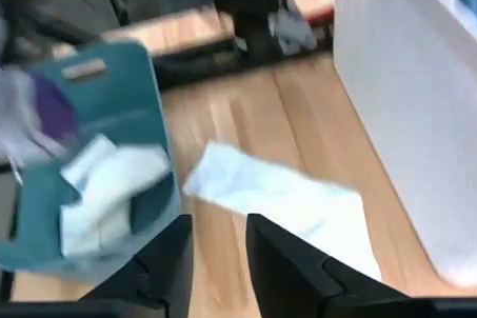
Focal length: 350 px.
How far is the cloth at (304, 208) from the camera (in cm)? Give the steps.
Actual size ≈ 21.3 cm
Edge pixels: (200, 161), (367, 236)
Size in the image = √((367 − 200)² + (236 − 161)²) = 183 px
Distance from the camera = focal length × actual size / size in the image = 350 × 21.3 / 183 = 40.7 cm
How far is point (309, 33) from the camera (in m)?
0.49
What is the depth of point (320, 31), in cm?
49.6
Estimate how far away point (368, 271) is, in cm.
34.1
